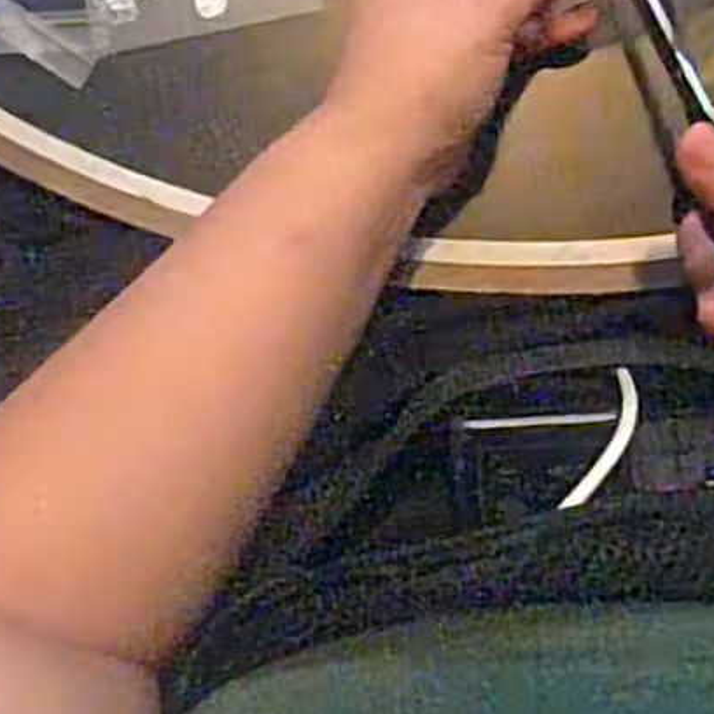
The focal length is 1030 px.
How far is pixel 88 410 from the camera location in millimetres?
324

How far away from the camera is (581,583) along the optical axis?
349mm

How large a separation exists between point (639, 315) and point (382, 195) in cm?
10.6

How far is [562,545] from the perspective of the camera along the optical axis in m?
0.350

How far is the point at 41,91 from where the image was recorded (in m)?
0.442

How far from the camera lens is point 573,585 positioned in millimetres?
349

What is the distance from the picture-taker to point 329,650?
335 mm

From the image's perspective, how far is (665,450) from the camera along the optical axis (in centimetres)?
34.7

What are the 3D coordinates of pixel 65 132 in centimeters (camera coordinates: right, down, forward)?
(-12.8, -9.9, 44.3)

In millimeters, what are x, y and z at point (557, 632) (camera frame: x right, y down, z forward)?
(65, 89, 347)

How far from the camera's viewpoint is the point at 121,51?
1.444ft

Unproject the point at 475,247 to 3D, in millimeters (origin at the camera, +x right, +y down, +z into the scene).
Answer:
(48, -46, 425)

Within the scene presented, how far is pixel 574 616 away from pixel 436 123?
0.174 metres

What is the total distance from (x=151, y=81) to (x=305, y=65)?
0.223 ft

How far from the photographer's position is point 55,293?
45.5cm
